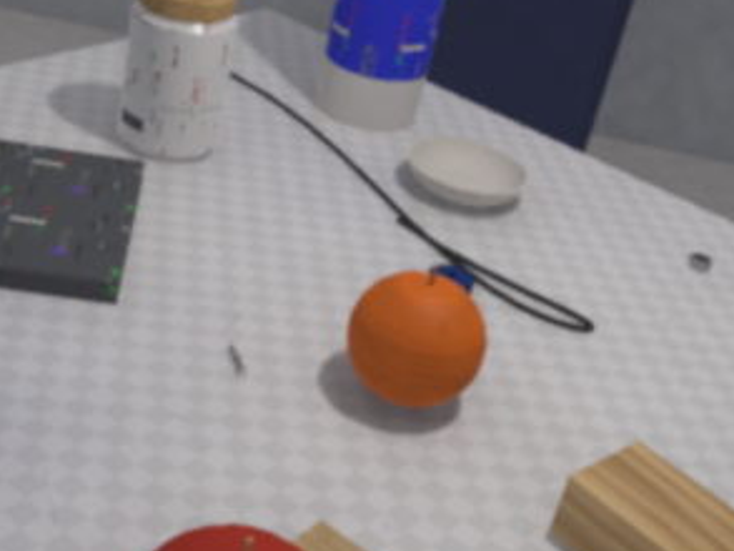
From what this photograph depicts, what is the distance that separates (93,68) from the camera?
89.9 cm

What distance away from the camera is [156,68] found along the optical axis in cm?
76.0

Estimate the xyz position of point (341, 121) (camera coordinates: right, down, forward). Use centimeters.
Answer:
(-1.8, -11.2, 90.2)

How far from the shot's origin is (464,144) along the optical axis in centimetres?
87.0

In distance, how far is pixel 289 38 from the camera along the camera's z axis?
3.386 feet

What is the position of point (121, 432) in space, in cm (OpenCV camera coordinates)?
(-11.1, 7.1, 55.8)

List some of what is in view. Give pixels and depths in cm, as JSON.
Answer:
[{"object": "jar", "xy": [179, 63], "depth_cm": 75.7}, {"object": "bowl", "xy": [467, 171], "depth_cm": 86.4}]

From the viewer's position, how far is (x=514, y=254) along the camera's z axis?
78.4 cm

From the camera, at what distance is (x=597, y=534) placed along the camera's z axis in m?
0.545

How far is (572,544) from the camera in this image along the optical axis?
55.6cm

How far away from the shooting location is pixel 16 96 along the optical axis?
0.833 meters
